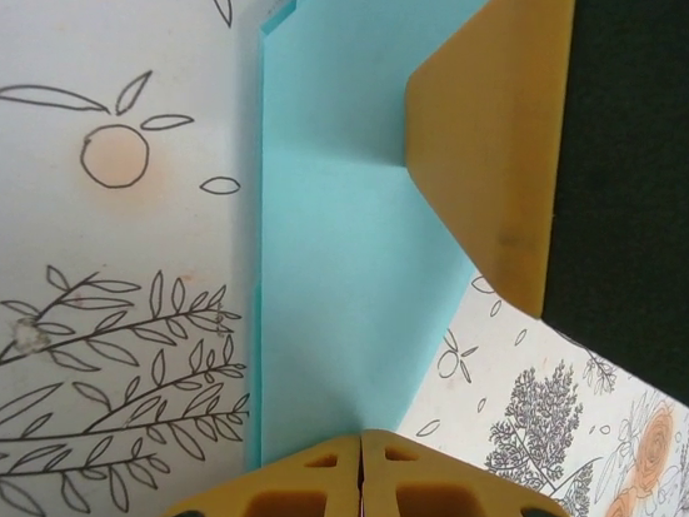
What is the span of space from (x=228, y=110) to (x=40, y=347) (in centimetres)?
4.0

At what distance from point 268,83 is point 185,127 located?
0.015 metres

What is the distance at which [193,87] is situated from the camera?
0.226 ft

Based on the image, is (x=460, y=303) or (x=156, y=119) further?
(x=460, y=303)

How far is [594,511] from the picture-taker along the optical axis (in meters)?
0.176

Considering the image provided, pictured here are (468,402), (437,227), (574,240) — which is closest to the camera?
(574,240)

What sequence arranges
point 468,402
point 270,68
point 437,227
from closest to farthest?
1. point 270,68
2. point 437,227
3. point 468,402

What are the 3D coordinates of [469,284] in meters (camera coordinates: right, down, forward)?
(0.029, 0.006, 0.113)

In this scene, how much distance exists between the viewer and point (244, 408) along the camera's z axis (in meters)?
0.079

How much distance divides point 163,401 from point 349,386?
0.033 m

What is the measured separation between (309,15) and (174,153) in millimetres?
31

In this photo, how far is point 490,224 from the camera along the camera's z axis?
5.4 centimetres

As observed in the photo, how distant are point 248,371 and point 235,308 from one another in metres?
0.011

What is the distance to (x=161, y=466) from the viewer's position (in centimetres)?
7.2

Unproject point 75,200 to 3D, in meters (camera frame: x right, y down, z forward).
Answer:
(-0.033, -0.007, 0.061)

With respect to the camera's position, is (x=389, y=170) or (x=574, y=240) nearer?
(x=574, y=240)

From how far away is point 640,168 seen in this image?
1.64 inches

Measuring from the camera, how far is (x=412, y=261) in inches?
3.68

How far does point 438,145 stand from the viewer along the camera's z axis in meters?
0.067

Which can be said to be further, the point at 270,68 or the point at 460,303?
the point at 460,303

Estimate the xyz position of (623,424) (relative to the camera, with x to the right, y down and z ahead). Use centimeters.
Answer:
(10.6, 6.3, 18.2)

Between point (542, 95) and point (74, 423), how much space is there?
6.7cm

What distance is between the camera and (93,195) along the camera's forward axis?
6.3cm
